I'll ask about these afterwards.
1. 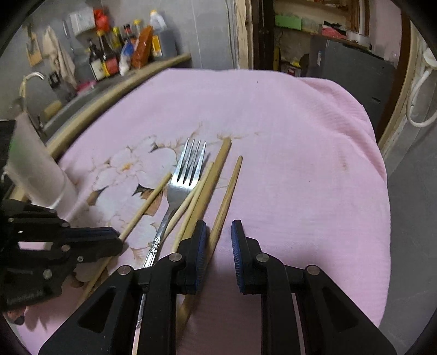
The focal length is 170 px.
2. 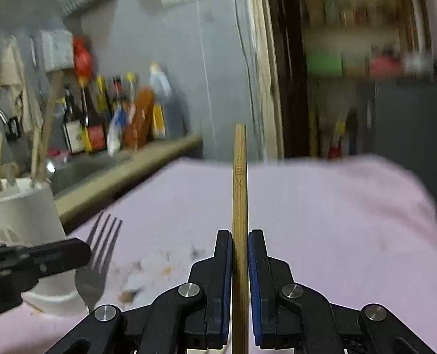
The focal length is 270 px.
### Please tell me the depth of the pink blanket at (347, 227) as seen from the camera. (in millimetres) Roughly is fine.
289

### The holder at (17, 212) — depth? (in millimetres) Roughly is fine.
186

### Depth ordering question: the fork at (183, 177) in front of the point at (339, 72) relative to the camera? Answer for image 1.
yep

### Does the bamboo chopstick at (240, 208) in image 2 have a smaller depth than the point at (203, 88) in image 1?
yep

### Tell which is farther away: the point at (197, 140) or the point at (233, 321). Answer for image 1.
point at (197, 140)

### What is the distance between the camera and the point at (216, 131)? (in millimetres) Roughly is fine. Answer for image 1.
188

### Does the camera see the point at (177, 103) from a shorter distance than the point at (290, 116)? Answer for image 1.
nope

